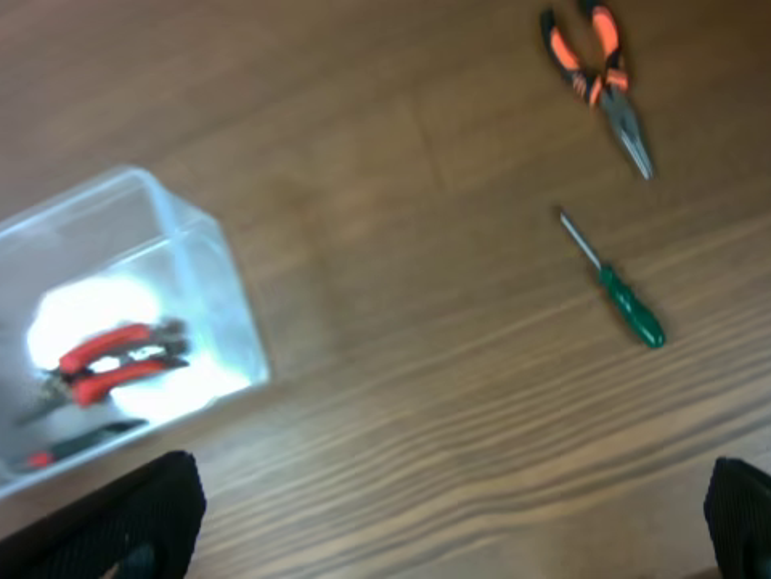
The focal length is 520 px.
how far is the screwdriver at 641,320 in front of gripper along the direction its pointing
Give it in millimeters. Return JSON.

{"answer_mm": 275}

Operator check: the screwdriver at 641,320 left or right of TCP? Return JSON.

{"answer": "right"}

